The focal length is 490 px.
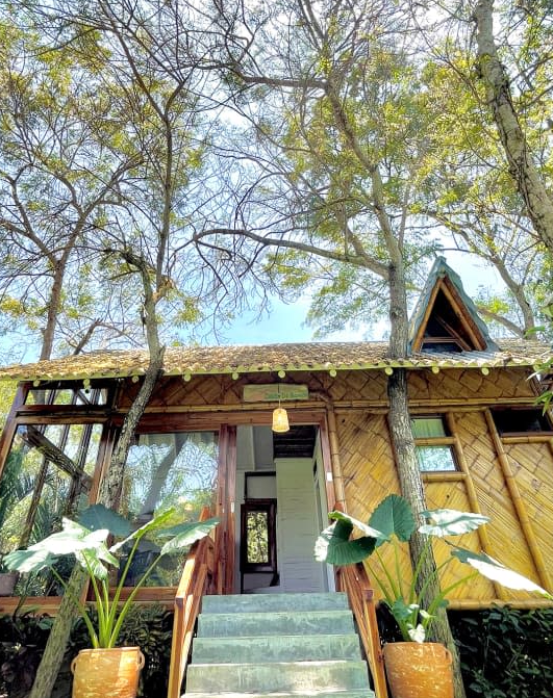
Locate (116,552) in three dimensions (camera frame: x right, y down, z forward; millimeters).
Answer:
(-1751, 2190, 5524)

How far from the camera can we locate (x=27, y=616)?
5248 millimetres

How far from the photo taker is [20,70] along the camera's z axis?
6.19 metres

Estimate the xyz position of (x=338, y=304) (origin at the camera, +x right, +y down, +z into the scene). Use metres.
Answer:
(1.47, -1.11, 11.65)

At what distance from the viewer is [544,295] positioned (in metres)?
9.99

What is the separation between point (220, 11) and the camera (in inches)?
212

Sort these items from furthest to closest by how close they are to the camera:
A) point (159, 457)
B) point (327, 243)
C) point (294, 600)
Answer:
point (327, 243)
point (159, 457)
point (294, 600)

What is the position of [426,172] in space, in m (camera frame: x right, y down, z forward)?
(2.51, -3.00, 8.12)

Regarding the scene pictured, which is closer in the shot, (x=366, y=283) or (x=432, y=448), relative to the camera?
(x=432, y=448)

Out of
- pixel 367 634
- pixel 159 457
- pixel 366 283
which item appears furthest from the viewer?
pixel 366 283

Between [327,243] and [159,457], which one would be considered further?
[327,243]

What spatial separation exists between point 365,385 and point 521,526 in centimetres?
244

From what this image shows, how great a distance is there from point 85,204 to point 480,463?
6.61m

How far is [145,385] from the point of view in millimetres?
5702

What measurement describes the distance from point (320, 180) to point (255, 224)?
1.16m

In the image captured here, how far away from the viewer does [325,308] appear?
1169 cm

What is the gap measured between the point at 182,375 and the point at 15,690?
11.3 ft

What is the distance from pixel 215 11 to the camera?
5432 millimetres

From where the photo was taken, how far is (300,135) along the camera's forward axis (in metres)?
6.94

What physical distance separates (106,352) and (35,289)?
1.65 meters

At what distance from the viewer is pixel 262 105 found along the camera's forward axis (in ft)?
21.6

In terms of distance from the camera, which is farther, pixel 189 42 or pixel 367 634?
pixel 189 42

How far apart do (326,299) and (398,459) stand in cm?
625
